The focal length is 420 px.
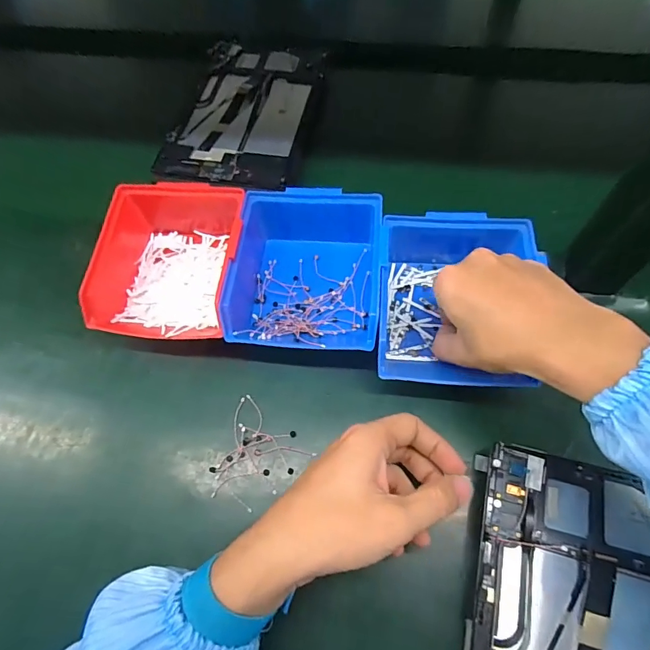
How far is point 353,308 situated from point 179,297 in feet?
0.508

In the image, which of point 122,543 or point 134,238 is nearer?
point 122,543

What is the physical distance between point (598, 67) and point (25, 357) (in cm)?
102.5

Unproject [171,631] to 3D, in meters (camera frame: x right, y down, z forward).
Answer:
(-0.078, 0.156, 0.215)

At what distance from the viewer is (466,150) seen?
1060 mm

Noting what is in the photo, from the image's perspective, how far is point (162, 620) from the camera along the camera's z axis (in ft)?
0.721

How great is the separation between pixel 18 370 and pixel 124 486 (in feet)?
0.478

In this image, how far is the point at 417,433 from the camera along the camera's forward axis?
0.928 feet

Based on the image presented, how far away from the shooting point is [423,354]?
1.199 ft

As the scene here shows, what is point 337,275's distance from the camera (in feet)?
1.305

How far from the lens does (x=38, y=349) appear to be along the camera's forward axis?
0.382 metres

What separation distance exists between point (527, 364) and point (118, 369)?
33.0 cm

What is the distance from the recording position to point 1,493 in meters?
0.336

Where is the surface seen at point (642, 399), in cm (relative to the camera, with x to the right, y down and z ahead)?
(15.7, 3.7, 20.8)

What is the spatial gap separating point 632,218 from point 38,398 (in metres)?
0.488

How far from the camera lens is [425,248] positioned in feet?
1.337

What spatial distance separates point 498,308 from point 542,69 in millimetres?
858

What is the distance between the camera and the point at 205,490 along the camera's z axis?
32.6 cm

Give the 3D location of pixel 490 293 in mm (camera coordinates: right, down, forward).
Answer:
(106, -20, 272)

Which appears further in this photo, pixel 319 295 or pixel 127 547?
pixel 319 295

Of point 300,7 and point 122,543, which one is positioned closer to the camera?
point 122,543

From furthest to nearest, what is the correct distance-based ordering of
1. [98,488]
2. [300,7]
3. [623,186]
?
[300,7]
[98,488]
[623,186]

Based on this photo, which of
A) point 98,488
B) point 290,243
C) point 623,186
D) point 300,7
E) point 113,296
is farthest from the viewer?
point 300,7
